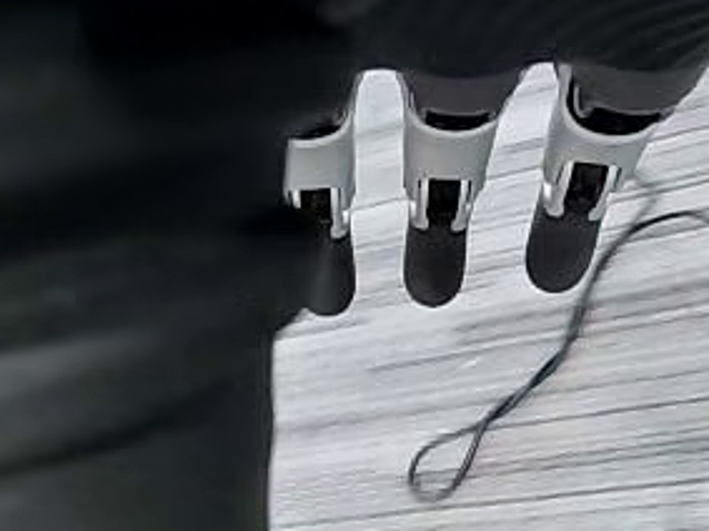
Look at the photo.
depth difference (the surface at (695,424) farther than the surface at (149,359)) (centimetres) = 48
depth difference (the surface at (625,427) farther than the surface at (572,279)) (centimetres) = 36
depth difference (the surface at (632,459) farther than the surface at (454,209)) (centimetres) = 36
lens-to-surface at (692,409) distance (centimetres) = 54
